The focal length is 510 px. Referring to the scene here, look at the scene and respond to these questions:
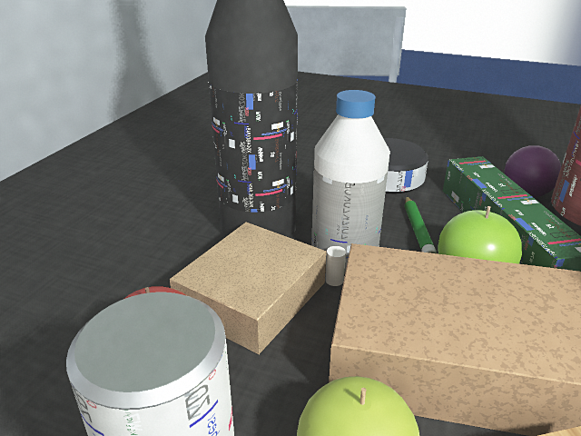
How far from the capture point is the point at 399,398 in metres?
0.273

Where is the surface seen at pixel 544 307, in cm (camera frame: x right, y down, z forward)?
(16.8, 5.9, 33.6)

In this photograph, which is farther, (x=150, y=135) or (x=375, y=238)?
(x=150, y=135)

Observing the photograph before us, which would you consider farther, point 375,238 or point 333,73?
point 333,73

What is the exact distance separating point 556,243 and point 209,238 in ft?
1.014

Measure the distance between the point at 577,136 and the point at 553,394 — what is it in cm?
23.9

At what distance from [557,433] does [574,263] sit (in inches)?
7.22

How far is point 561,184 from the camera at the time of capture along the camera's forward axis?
17.97 inches

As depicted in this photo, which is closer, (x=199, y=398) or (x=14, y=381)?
(x=199, y=398)

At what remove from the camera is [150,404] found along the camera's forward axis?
7.52 inches

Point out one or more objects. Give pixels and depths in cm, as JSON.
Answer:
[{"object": "box", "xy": [518, 207], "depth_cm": 46.8}, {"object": "bottle", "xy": [349, 176], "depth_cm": 40.0}, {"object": "ball", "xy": [534, 170], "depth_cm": 53.1}, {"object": "cap", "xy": [335, 265], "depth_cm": 42.2}]

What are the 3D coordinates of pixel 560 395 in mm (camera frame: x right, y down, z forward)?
(155, 102, 290)

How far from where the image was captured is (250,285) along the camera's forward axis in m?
0.380

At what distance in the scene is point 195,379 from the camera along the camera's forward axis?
0.655ft

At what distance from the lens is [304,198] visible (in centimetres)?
56.2

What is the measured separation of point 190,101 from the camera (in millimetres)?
834

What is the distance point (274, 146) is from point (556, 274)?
0.781 feet

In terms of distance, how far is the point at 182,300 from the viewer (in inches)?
9.27
